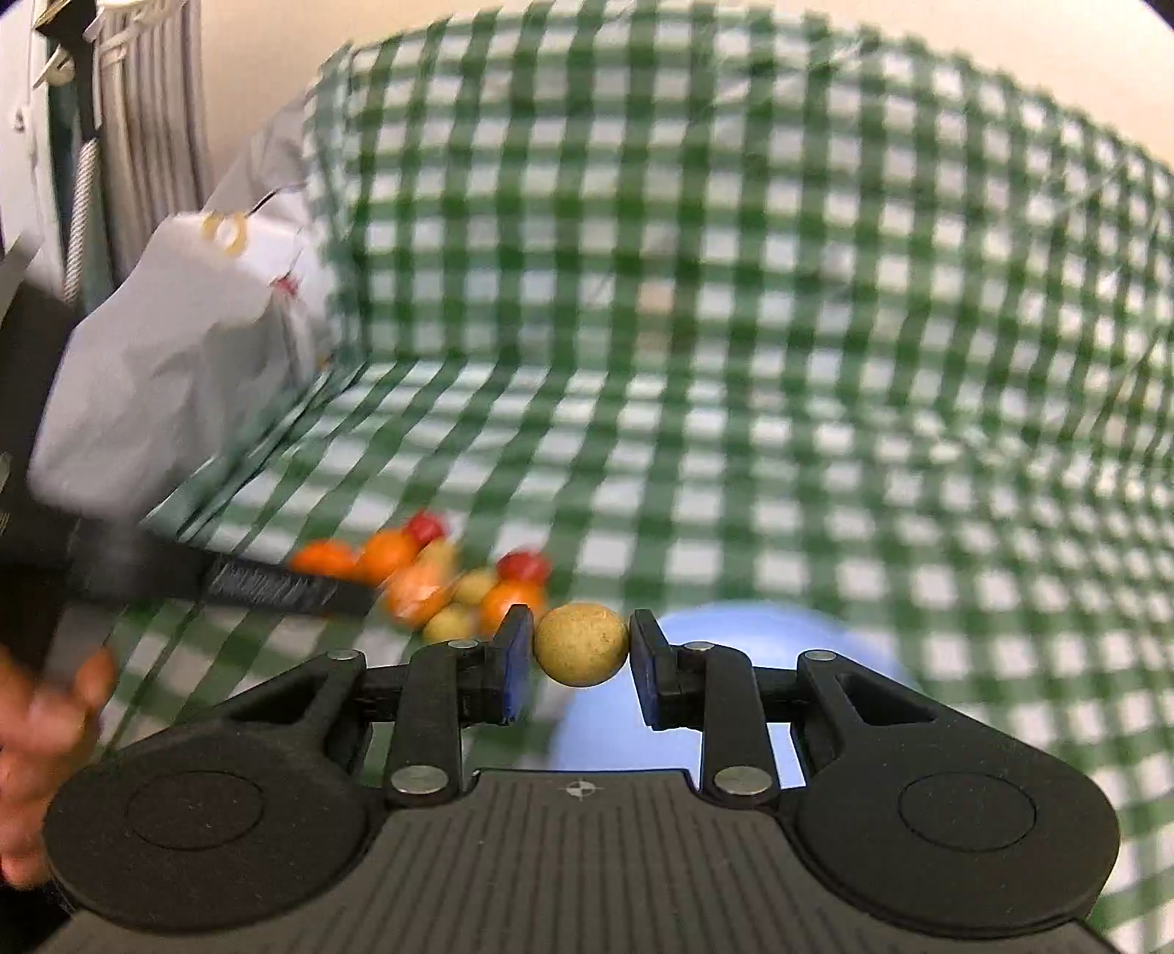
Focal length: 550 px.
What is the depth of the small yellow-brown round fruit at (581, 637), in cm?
13.8
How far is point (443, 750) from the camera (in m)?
0.063
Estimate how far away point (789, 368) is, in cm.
54.4
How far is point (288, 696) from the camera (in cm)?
7.5
